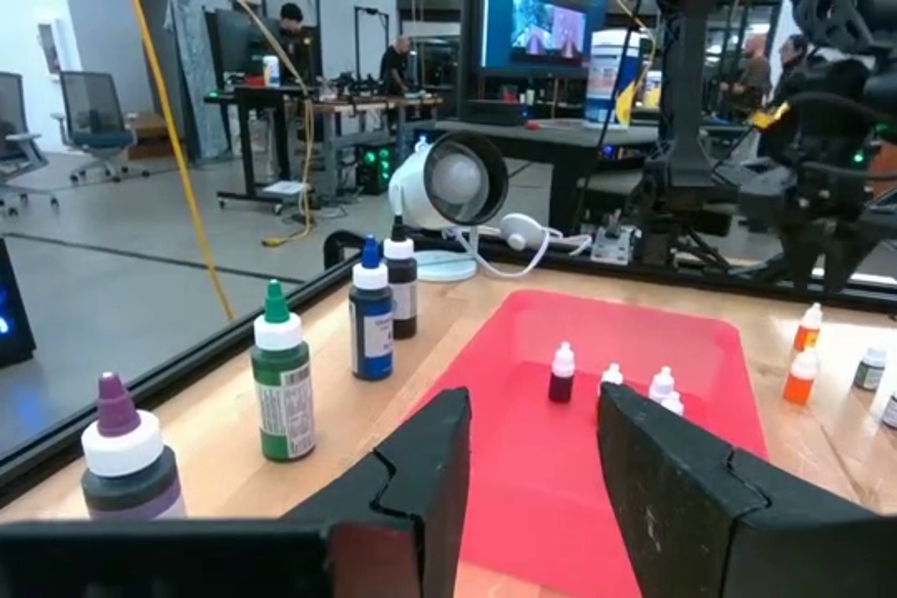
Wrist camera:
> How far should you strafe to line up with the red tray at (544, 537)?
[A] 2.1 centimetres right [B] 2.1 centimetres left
[A] 2.1 centimetres right
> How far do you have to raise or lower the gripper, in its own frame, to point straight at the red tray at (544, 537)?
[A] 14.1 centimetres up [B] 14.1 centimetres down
[B] 14.1 centimetres down
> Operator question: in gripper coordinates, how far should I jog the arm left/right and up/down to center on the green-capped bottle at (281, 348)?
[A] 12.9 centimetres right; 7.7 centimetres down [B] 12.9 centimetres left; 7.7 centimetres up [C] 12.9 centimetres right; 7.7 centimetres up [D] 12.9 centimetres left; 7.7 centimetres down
[D] 12.9 centimetres left; 7.7 centimetres down
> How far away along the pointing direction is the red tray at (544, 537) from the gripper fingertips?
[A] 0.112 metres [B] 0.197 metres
[A] 0.112 metres
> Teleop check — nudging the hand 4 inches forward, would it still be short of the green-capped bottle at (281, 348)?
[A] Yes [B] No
[A] Yes
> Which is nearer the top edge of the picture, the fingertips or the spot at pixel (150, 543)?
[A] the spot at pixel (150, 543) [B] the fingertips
[B] the fingertips
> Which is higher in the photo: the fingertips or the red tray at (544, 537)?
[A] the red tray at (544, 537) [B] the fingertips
[B] the fingertips
